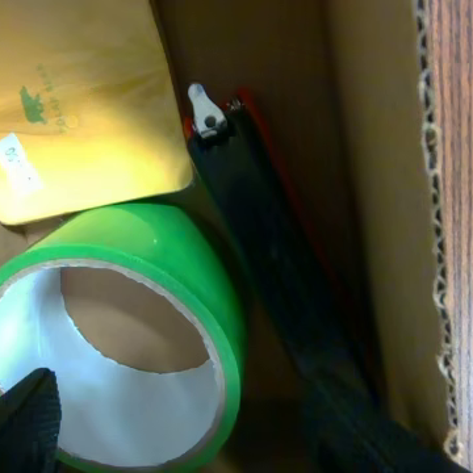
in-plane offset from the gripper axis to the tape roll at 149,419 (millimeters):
13 left / 60 down
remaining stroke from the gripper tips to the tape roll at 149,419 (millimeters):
43
